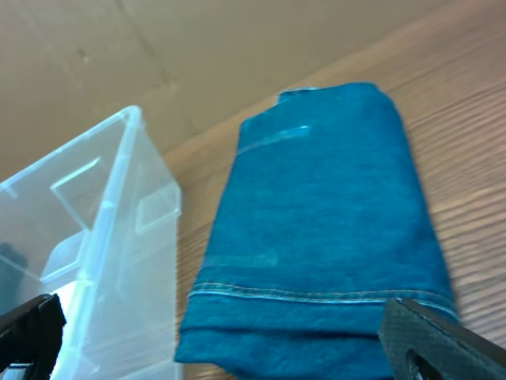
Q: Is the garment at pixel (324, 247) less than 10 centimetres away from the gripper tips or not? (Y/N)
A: N
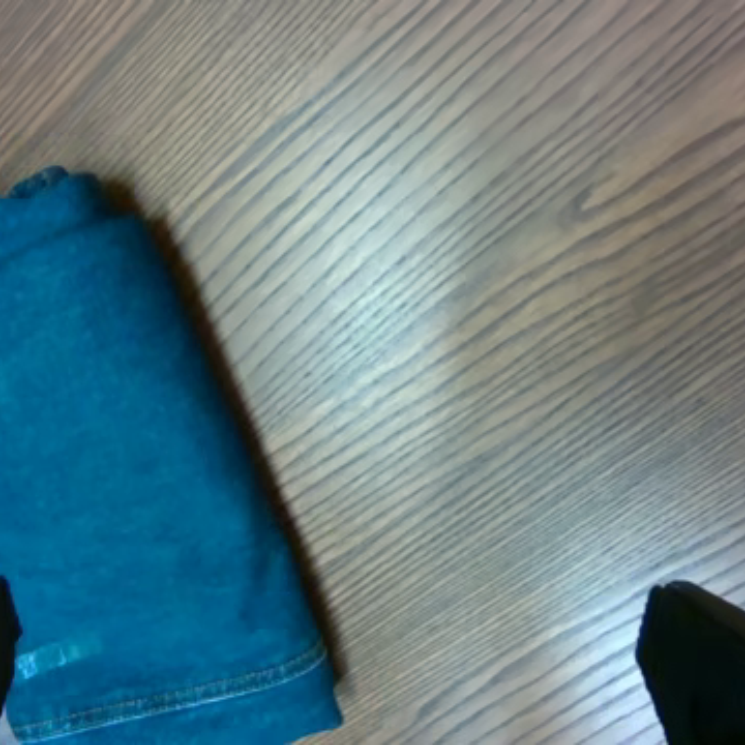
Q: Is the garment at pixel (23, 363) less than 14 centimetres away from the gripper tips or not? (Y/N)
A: N
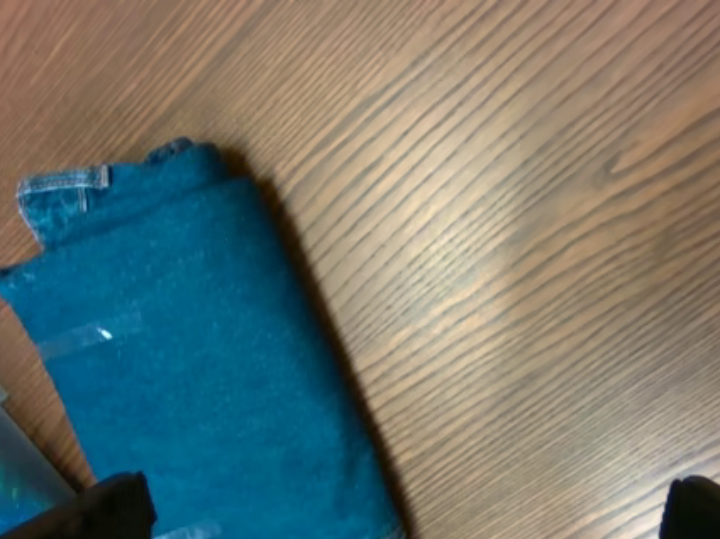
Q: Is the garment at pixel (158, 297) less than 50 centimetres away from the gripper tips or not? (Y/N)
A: Y
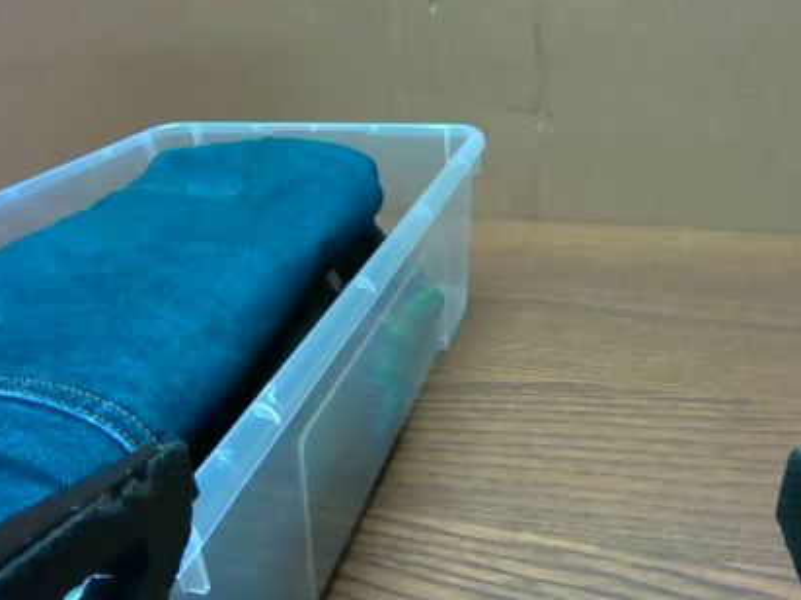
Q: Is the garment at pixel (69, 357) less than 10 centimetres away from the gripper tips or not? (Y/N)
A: N
